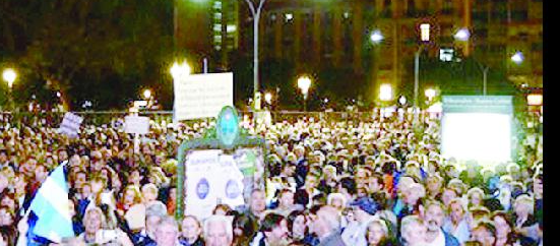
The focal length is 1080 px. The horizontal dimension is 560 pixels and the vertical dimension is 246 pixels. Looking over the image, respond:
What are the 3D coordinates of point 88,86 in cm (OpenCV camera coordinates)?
(-859, -163, 4811)

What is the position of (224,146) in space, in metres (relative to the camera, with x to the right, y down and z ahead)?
(-0.62, 0.27, 12.02)

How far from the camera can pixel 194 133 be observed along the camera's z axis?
26174 millimetres

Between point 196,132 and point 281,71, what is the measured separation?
163 feet

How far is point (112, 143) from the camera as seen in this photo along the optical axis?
21.7 meters

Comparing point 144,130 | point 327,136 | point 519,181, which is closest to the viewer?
point 519,181

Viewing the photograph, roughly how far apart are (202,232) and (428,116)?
1196 inches

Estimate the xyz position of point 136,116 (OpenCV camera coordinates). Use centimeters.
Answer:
(-264, -12, 1973)

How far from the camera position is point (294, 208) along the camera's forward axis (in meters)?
10.8

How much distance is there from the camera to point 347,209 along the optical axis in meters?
11.2

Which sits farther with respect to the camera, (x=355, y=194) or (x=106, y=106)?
(x=106, y=106)

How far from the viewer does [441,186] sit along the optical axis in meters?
13.1

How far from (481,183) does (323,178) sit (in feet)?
7.63

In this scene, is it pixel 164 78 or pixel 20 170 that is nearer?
pixel 20 170

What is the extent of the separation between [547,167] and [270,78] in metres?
69.8

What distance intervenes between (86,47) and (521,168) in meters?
27.4

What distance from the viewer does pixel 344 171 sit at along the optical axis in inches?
665

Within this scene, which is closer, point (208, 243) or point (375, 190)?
point (208, 243)

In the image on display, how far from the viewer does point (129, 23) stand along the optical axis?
42952 millimetres

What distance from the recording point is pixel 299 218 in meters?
10.2

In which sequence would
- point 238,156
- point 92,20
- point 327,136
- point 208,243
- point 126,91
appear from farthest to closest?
point 126,91, point 92,20, point 327,136, point 238,156, point 208,243

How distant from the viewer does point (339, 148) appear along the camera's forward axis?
2163 cm

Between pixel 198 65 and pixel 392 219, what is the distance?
5990cm
